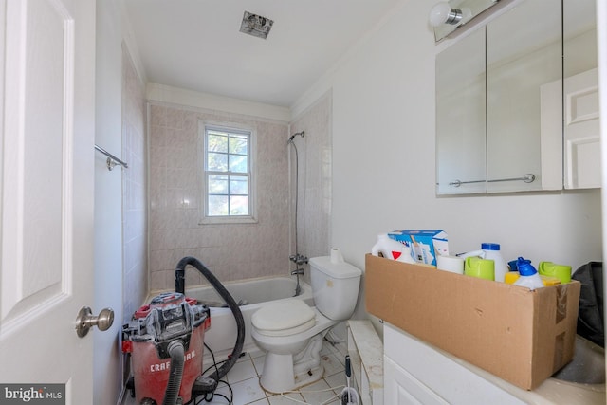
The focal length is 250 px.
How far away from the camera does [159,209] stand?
243 cm

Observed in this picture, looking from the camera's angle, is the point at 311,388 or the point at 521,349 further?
the point at 311,388

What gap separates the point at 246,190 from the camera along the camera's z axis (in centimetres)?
287

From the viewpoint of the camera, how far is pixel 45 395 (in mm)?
459

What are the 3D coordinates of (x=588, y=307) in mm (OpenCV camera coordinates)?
(720, 266, 623)

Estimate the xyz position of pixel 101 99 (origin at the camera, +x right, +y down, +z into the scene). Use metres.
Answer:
(-0.93, -0.48, 1.14)

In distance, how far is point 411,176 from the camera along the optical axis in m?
1.33

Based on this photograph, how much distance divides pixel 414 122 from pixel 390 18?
69 cm

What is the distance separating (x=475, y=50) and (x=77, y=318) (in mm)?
1598

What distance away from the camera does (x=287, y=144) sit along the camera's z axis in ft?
9.75

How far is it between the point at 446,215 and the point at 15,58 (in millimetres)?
1395

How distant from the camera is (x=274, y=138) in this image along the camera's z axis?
293 cm

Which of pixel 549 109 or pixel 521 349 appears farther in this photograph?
pixel 549 109

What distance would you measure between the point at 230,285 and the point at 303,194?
1.22 m

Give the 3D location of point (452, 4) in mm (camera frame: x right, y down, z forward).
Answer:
(637, -845, 1051)

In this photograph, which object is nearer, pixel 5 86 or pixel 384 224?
pixel 5 86

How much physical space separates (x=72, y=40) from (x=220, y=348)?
1949 mm

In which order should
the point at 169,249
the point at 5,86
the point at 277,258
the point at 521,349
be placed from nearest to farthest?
the point at 5,86 → the point at 521,349 → the point at 169,249 → the point at 277,258

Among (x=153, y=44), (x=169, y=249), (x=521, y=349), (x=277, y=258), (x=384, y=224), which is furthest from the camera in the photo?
(x=277, y=258)

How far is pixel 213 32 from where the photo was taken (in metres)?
1.67

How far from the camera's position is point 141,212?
2.12 m

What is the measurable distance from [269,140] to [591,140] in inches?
102

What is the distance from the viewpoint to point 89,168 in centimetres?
68
